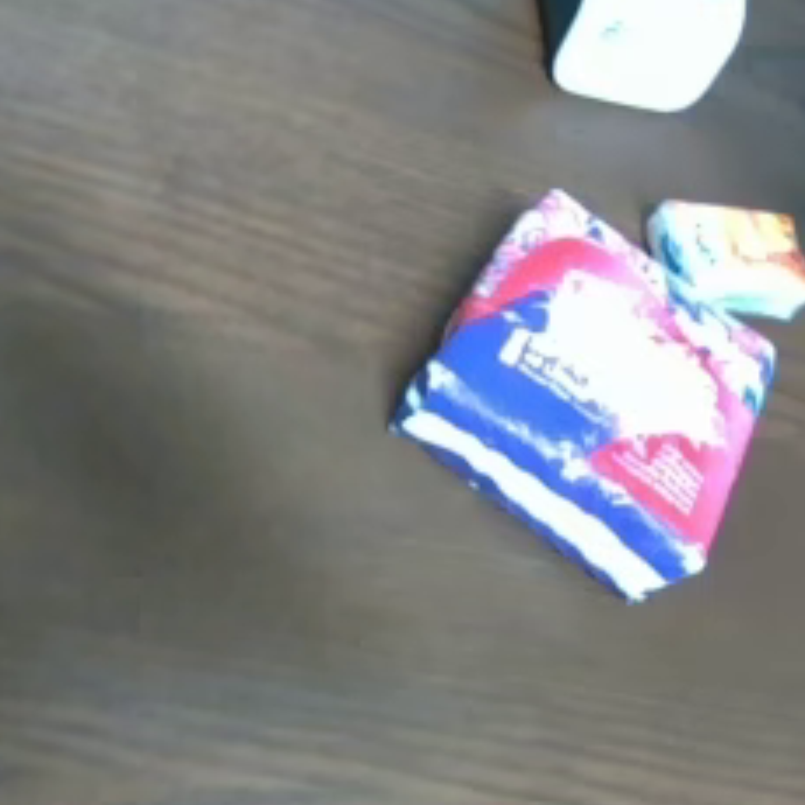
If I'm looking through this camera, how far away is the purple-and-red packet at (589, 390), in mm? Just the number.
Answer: 448
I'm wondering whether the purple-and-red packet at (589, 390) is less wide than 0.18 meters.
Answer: yes
